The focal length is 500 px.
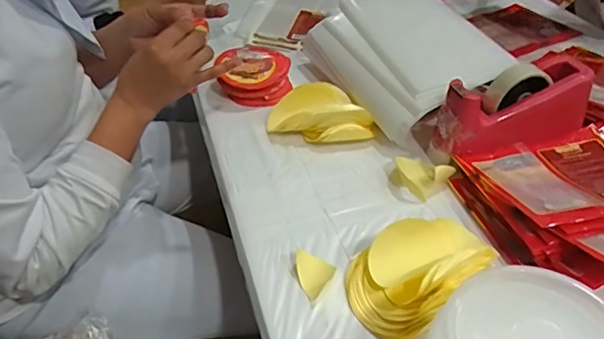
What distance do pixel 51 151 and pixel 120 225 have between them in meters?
0.14

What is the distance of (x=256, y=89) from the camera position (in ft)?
2.39

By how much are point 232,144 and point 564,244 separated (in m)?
0.42

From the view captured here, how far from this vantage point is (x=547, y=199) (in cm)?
51.2

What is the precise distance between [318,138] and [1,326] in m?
0.48

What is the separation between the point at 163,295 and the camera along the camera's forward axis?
0.68 m

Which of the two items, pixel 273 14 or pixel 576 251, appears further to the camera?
pixel 273 14

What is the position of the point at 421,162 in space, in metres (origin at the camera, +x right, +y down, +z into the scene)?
(0.155, -0.009, 0.641)

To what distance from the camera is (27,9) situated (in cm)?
63.2

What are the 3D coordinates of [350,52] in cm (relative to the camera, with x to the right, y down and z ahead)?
(8.3, -19.9, 84.7)

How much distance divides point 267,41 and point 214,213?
34.2 cm

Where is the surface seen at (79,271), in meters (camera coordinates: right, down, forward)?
(-0.288, 0.132, 0.647)

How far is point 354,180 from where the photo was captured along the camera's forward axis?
2.046ft

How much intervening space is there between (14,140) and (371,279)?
0.42 meters

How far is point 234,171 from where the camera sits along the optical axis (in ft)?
2.11

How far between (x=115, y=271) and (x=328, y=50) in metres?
0.49

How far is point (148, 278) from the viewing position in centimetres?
67.4

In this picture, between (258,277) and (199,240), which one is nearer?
(258,277)

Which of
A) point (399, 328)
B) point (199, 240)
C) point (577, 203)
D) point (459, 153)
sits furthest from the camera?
point (199, 240)

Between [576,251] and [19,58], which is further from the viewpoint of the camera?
[19,58]

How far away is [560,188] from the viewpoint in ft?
1.77

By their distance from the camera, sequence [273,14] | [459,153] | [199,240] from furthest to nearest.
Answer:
[273,14]
[199,240]
[459,153]

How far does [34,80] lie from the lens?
0.54 metres
